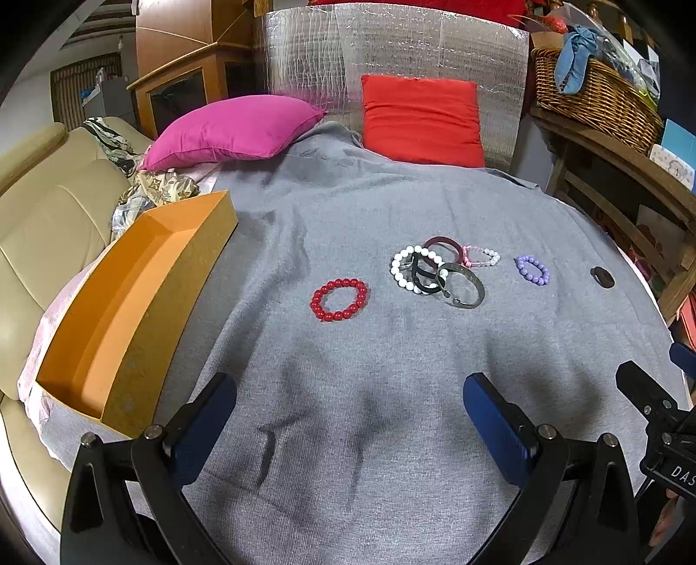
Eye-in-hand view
z offset the red pillow at pixel 422,120 from the open orange box at pixel 131,300	38.5 centimeters
the magenta pillow at pixel 231,131 → the grey cloth at pixel 348,209 length	29.2 centimeters
distance from camera to the surface at 303,417	19.5 centimeters
distance from camera to the surface at 358,325	26.0 centimeters
distance camera to the magenta pillow at pixel 231,131	41.1 centimeters
camera-nearest of the grey cloth at pixel 348,209 and the surface at 416,488	the surface at 416,488
